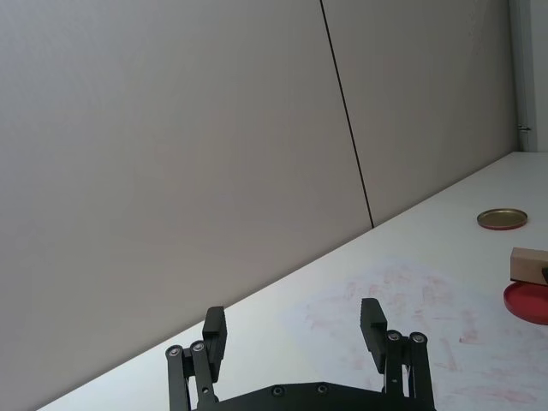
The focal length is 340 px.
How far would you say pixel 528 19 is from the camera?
2.246 feet

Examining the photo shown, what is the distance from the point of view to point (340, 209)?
57.9cm

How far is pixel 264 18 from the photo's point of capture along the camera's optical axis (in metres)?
0.475

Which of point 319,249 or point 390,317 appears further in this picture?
point 319,249

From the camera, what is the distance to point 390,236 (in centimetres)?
56.5

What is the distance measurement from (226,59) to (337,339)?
15.03 inches

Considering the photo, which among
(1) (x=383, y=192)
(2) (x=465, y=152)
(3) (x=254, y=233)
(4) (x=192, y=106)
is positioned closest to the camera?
(4) (x=192, y=106)

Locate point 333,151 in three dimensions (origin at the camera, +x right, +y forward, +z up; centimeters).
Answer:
(9.6, 55.7, 8.0)

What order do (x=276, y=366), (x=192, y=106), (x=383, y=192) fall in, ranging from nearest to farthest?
(x=276, y=366) → (x=192, y=106) → (x=383, y=192)

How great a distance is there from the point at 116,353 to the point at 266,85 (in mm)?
419

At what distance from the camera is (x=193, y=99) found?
0.445 metres

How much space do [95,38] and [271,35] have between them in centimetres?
22.9

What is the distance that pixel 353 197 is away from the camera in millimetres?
588

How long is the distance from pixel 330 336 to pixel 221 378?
0.128 metres

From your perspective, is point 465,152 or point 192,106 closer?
point 192,106

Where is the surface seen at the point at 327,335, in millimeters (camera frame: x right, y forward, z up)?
(59, 383, -154)

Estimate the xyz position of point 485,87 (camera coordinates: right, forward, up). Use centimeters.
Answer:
(44.9, 71.3, 24.0)

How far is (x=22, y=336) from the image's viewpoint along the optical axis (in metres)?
0.388

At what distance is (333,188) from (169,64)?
31.1 cm

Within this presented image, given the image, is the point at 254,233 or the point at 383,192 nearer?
the point at 254,233

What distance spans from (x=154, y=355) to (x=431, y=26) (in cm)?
71.5

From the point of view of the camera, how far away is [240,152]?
0.484 meters

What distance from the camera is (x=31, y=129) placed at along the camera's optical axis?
1.212 feet
